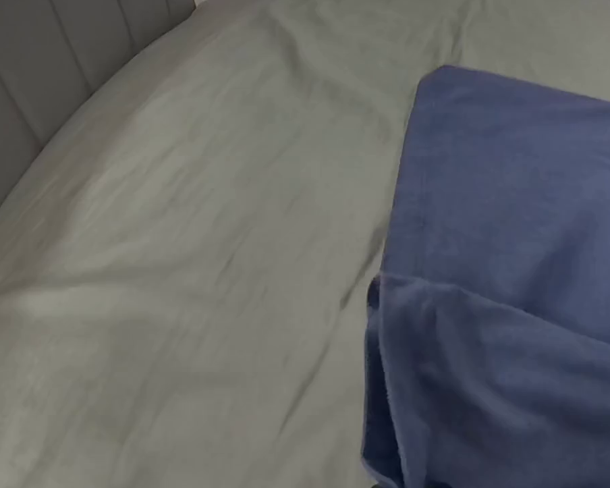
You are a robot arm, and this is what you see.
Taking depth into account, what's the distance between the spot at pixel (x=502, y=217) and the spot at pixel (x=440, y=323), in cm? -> ~8.9 cm
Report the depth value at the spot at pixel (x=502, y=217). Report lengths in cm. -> It's about 20.5 cm away.
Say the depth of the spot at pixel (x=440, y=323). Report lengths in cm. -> Maybe 16.0 cm.
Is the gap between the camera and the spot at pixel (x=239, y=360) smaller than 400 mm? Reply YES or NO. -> YES
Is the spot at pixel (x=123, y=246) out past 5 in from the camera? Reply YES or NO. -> YES
